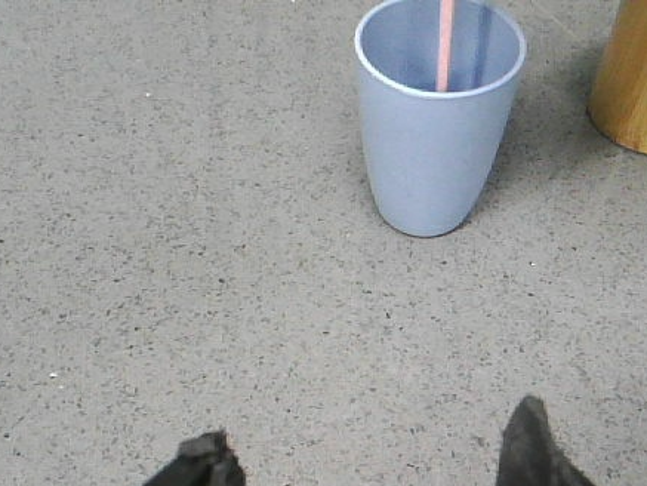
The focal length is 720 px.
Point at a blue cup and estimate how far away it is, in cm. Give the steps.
Position in the image: (431, 141)
Endpoints: (361, 118), (507, 118)
Span in pixels = 507 − 361 = 146 px
Physical span ≈ 6.9 cm
Depth = focal length × physical span / span in pixels = 720 × 6.9 / 146 = 34.0 cm
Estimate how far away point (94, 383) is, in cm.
34.6
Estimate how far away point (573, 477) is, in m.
0.099
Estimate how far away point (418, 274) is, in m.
0.389
